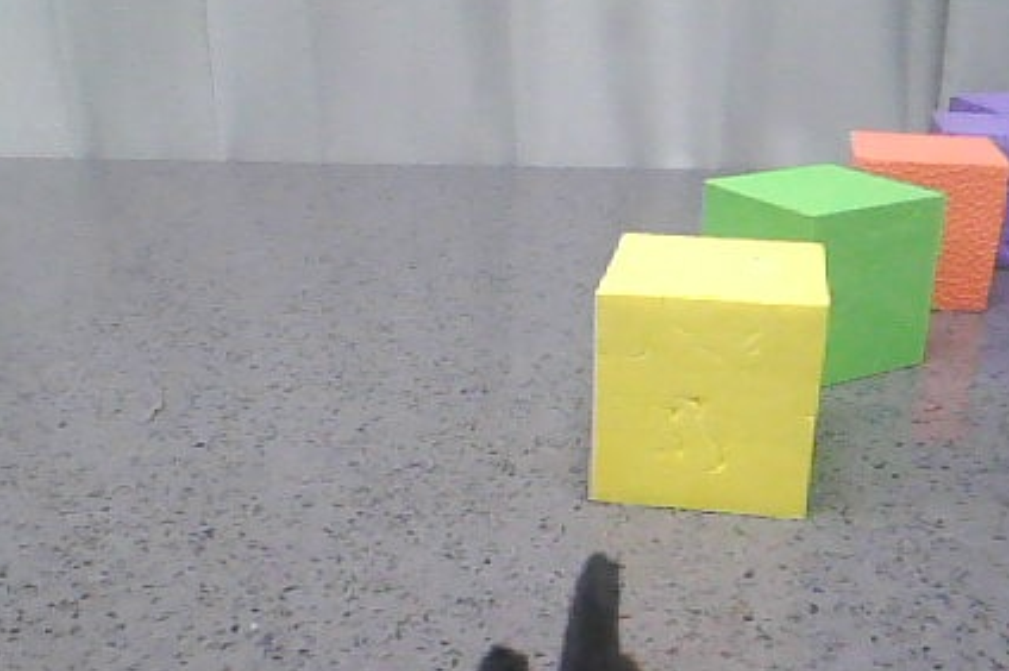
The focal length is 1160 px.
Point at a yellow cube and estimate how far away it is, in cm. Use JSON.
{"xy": [707, 322], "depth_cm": 30.1}
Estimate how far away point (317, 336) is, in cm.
45.0
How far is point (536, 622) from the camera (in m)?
0.274
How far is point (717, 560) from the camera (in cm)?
30.0
